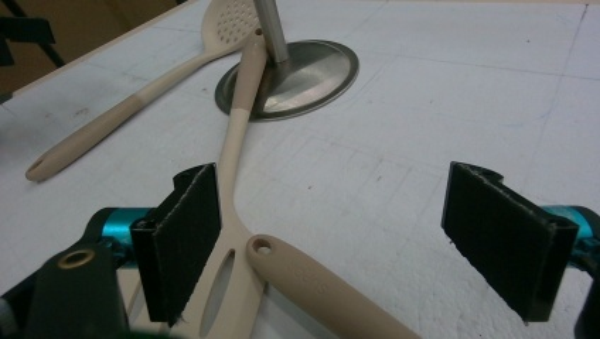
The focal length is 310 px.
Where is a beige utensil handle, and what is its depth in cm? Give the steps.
Location: (307, 283)
Endpoints: (313, 315), (340, 279)
Size in pixels = sqrt((340 - 313)^2 + (315 - 279)^2) = 45 px
True size ≈ 2.0 cm
Depth = focal length * true size / size in pixels = 310 * 2.0 / 45 = 13.8 cm
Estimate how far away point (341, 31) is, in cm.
35.9
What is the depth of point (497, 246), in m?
0.074
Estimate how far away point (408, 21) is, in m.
0.342
